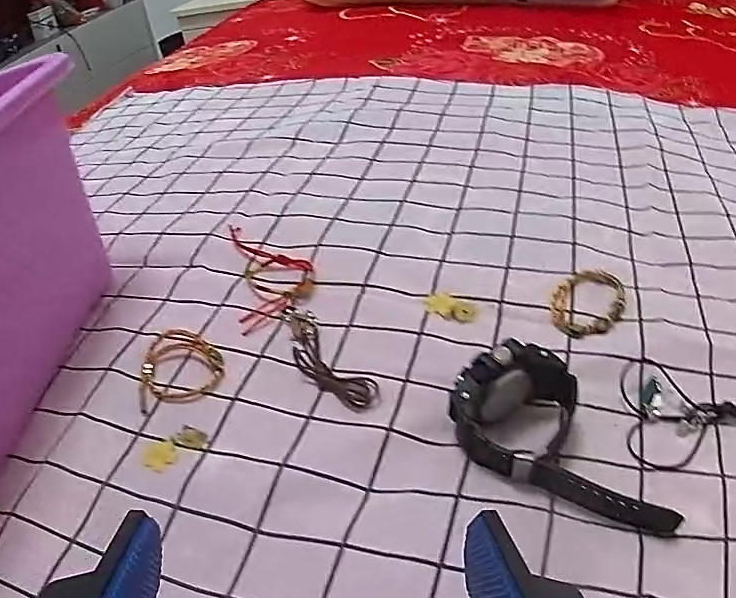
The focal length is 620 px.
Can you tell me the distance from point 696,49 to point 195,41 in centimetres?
95.2

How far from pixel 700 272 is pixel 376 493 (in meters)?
0.295

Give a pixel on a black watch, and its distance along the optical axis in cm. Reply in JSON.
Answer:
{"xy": [520, 403], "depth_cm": 32.3}

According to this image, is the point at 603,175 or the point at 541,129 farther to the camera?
the point at 541,129

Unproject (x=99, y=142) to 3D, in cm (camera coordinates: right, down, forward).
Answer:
(-34.5, -21.5, 73.8)

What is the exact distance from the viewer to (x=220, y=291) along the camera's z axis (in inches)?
17.09

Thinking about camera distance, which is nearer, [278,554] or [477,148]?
[278,554]

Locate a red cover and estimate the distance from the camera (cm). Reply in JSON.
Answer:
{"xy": [660, 53], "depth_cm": 85.8}

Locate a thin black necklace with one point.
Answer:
(685,415)

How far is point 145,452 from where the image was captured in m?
0.325

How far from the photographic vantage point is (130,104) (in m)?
0.839

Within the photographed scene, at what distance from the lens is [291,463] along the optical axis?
31.5cm

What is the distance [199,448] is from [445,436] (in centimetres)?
13.6

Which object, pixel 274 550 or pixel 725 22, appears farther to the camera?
pixel 725 22

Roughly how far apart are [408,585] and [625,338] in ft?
0.685

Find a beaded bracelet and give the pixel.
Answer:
(587, 300)

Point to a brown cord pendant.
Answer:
[327, 377]

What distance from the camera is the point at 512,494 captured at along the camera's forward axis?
286 mm

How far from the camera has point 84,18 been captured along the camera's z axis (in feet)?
6.694

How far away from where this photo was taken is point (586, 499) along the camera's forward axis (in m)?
0.272

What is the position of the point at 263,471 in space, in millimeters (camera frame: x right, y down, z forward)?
(-55, 91, 312)

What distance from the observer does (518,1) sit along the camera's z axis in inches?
42.14

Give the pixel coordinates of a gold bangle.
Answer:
(182, 365)
